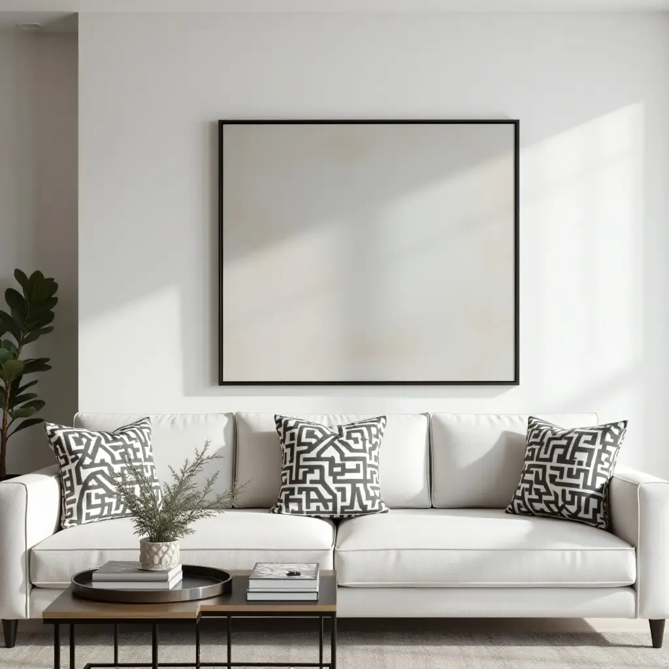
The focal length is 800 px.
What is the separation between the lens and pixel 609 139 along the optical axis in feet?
13.0

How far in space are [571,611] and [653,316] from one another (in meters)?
1.65

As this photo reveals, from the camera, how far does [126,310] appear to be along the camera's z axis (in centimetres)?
394

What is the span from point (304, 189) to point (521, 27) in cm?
135

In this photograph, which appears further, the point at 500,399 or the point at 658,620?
the point at 500,399

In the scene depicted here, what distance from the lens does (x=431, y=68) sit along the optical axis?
3.96 meters

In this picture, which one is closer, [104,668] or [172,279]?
[104,668]

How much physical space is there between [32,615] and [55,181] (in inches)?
89.7

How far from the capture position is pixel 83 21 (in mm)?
3955

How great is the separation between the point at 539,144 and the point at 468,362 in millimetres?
1135

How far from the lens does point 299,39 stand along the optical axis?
396 cm

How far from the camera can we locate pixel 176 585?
7.64 feet

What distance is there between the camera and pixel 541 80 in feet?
13.0

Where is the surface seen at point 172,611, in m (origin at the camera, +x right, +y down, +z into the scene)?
(-0.44, 0.74, 2.15)

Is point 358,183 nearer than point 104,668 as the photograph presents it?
No

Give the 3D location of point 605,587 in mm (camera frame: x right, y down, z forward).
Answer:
(1000, 931, 2957)

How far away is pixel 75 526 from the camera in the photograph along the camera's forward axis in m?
3.14

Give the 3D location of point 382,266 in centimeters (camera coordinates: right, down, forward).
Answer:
(23, -33, 392)

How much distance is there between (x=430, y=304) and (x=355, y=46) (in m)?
1.33

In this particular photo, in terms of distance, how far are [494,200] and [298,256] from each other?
1.00 m

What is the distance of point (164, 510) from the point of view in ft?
7.87
